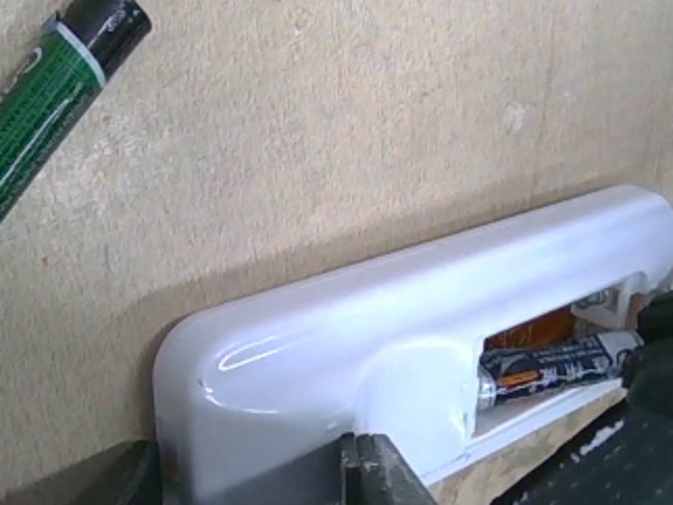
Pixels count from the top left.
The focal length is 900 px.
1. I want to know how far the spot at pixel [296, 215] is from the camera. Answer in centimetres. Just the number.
15.5
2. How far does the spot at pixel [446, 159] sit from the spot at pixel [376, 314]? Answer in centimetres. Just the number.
4.1
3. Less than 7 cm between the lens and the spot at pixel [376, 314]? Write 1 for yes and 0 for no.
0
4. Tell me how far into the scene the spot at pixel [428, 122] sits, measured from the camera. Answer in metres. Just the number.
0.170
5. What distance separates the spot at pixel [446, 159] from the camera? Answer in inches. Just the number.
7.0
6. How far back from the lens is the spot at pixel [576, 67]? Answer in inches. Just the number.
7.7
